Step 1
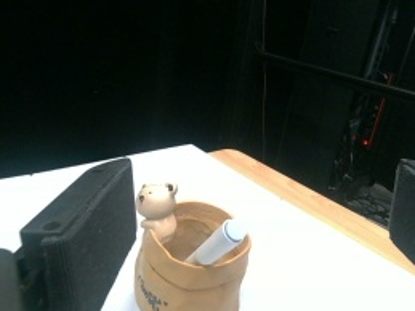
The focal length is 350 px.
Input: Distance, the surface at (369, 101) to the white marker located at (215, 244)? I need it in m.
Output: 1.96 meters
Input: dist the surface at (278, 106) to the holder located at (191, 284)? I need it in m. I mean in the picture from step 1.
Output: 1.33 meters
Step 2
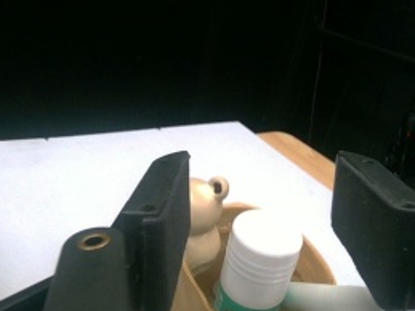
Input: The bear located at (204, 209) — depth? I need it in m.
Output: 0.14 meters
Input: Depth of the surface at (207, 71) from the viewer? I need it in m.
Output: 1.23 meters
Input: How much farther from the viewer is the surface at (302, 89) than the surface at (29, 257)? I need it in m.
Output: 1.13 meters
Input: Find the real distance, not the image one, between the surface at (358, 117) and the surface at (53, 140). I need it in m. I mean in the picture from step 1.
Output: 1.52 meters
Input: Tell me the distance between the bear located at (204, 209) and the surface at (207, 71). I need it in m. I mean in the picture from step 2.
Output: 1.13 meters
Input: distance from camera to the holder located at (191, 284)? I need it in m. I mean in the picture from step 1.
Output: 0.21 meters
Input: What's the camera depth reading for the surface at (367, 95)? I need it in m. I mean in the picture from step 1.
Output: 1.89 meters
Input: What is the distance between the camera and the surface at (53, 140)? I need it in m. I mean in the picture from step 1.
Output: 1.13 meters
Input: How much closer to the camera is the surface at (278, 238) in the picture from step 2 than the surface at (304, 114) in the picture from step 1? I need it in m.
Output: 1.36 meters
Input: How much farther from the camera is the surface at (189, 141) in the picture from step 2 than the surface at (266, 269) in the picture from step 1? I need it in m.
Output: 0.09 meters
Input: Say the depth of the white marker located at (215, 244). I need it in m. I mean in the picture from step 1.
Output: 0.18 meters
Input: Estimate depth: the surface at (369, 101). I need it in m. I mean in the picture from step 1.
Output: 1.89 meters
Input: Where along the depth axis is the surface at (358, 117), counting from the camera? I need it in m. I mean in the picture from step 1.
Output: 1.87 meters
